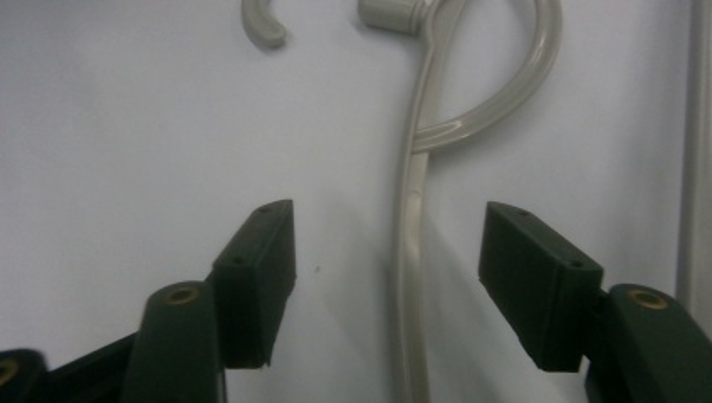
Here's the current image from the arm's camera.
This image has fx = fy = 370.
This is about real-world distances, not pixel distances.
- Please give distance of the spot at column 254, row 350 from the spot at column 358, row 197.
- 7.0 cm
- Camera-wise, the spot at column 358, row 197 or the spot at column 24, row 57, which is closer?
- the spot at column 358, row 197
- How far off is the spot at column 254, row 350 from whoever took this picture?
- 7.0 cm
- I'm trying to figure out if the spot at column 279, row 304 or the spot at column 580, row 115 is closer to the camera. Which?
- the spot at column 279, row 304
